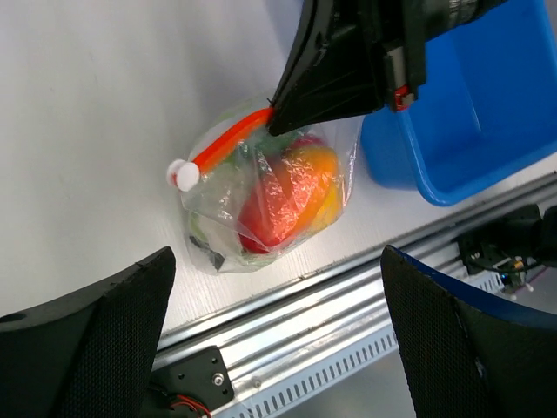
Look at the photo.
Prompt: Does the extended centerline of the gripper come within 2 in of the red tomato?
Response: no

Prompt: How far in front of the tool tip does the orange-yellow pepper sit along the approach axis, ignoring sideways offset? Round it.
Response: 4 in

Prompt: If the hand keeps moving straight where it points, how far until the fingertips are level with the white slider? Round it.
Response: 2 in

